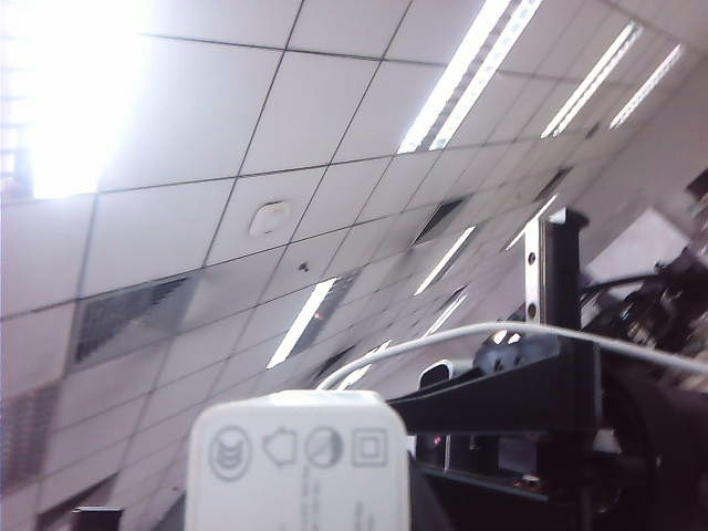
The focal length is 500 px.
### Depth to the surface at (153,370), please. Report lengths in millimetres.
3002 mm

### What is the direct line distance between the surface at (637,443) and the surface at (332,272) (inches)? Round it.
140 in

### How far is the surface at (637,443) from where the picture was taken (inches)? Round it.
6 in

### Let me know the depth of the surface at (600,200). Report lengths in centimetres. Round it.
706 cm

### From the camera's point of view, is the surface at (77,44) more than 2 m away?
no

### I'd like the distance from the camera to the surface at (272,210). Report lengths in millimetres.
2572 mm

